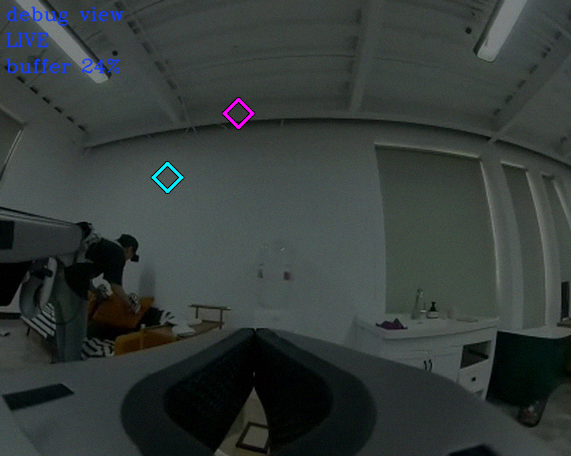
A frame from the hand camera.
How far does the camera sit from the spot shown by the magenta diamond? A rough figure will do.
about 7ft
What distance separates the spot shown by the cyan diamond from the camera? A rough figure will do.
about 7ft
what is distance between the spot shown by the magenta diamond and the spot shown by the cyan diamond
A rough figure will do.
about 4ft
